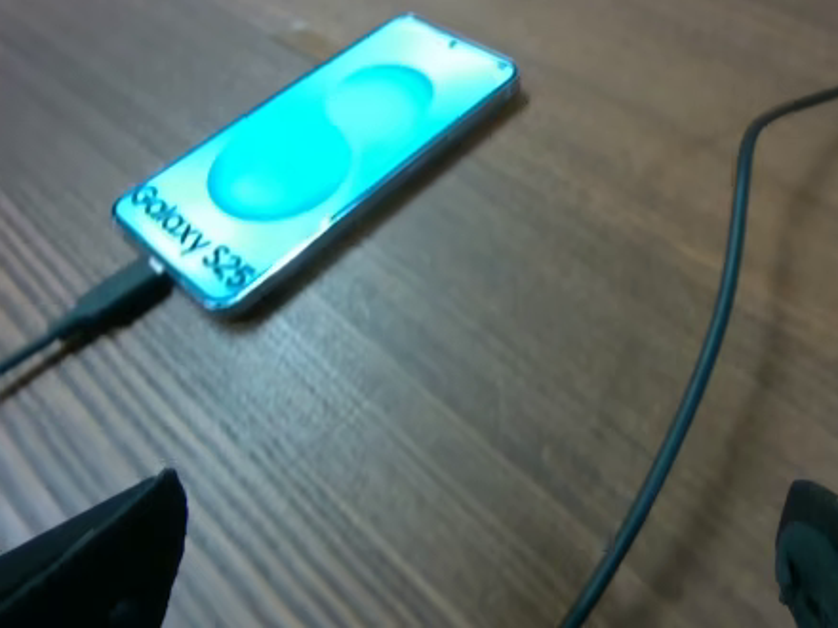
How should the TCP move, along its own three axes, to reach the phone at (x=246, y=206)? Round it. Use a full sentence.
Expressed in the hand's own frame, the displacement to the phone is 3 inches to the left, 0 inches up and 5 inches forward.
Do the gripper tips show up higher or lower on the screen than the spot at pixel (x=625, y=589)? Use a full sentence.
In the picture, the gripper tips appear higher than the spot at pixel (x=625, y=589).
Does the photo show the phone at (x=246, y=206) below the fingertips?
No.
